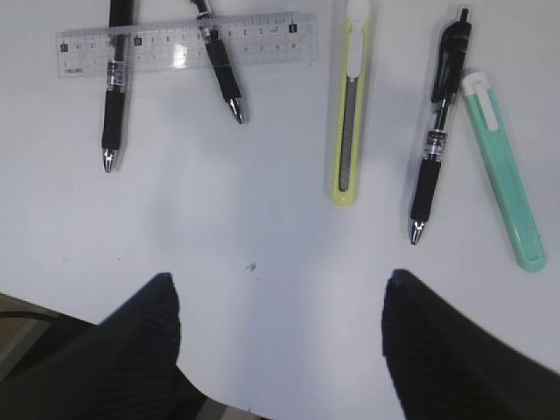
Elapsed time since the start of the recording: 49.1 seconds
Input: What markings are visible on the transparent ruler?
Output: Graduation lines and numbers
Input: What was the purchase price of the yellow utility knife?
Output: The price cannot be determined from the photograph.
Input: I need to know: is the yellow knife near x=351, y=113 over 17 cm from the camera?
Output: yes
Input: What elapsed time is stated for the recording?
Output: 49.1 seconds
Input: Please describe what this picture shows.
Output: The picture shows several black pens, a clear ruler, and yellow and mint-green utility knives on a white surface, with two dark gripper fingers at the bottom edge.
